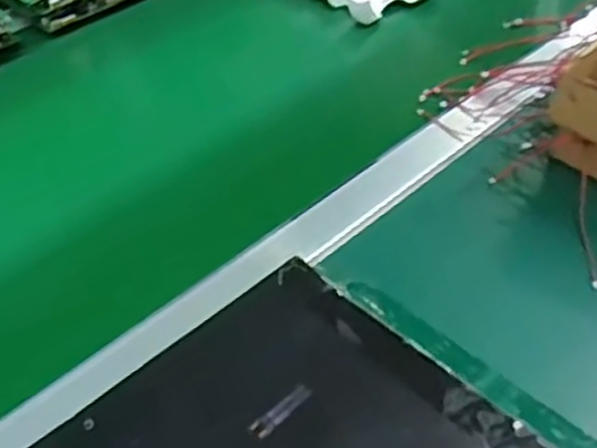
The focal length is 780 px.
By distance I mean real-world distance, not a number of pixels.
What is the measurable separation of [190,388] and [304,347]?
83mm

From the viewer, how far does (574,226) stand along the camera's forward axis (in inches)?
24.44

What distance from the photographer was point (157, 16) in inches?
42.55

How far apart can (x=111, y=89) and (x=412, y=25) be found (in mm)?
467

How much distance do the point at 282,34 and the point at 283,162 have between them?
0.180 m

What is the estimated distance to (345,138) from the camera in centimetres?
107.4

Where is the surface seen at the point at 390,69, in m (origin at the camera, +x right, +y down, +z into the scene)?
(0.116, -0.197, 1.003)

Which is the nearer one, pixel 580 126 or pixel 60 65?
pixel 580 126

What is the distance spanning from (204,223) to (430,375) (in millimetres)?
695

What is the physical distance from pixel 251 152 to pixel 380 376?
660 millimetres

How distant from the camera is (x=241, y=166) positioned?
1141 mm

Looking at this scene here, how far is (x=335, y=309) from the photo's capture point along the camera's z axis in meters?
0.560

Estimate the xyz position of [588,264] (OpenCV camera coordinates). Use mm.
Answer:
(216, 30, 595)

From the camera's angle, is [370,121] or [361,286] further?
[370,121]

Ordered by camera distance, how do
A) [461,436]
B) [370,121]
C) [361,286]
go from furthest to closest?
[370,121] > [361,286] > [461,436]

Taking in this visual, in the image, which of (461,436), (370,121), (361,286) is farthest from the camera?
(370,121)

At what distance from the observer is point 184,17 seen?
107.9 centimetres

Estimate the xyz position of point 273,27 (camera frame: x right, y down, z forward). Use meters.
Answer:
(-0.035, -0.265, 1.055)

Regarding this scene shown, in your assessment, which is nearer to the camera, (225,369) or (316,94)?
(225,369)

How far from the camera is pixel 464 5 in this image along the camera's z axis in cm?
165.3

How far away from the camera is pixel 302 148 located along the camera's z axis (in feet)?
3.630

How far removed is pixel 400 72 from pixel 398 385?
0.574m

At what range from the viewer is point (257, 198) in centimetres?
115.0
